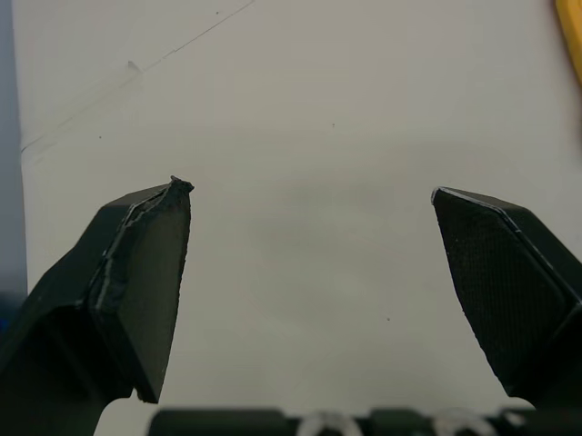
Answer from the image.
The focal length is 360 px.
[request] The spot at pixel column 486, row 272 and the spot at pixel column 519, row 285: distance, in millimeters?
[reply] 11 mm
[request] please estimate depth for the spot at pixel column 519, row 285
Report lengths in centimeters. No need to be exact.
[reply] 7 cm
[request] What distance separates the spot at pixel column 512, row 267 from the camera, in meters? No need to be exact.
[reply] 0.07 m
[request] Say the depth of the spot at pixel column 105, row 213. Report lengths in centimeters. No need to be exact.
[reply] 7 cm
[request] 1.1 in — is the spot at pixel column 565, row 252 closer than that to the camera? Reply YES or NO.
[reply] NO
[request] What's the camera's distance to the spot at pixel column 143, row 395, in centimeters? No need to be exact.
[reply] 7 cm
